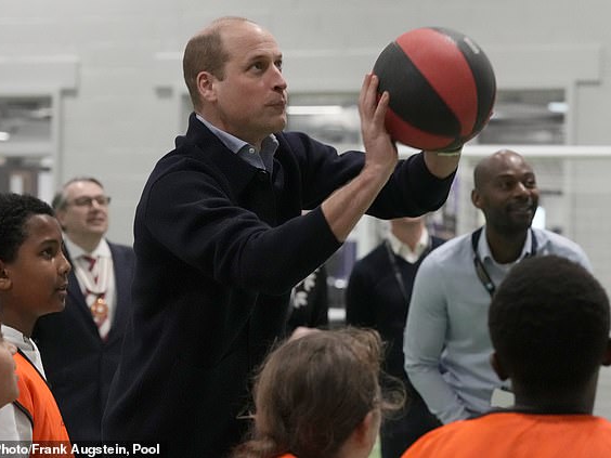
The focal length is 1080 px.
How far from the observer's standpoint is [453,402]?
426cm

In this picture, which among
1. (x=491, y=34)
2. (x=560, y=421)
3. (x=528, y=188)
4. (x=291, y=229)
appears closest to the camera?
(x=560, y=421)

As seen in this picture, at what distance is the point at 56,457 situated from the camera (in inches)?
104

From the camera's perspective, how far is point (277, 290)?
235 cm

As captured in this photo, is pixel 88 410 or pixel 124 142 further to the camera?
pixel 124 142

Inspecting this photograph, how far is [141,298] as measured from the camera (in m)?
2.66

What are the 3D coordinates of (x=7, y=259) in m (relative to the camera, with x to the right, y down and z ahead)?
(-0.83, 0.08, 3.02)

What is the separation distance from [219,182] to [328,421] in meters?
0.87

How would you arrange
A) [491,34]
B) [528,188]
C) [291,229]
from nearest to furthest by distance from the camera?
[291,229]
[528,188]
[491,34]

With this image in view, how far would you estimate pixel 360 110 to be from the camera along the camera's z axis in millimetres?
2445

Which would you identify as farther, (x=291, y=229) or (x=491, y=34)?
(x=491, y=34)

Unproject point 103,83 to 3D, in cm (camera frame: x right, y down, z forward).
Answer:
(-154, -111, 825)

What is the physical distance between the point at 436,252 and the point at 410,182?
173 cm

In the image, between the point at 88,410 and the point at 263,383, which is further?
the point at 88,410

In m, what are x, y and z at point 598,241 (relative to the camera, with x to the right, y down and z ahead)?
(1.80, 0.08, 6.66)

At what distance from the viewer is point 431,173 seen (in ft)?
8.92

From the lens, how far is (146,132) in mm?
8115

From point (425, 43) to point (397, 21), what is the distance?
5.23 meters

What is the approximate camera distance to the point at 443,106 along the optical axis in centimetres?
246

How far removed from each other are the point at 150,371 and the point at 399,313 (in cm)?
270

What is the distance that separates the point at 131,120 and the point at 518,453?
6772 millimetres

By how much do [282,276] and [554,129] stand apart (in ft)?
18.4

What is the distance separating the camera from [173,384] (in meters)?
2.61
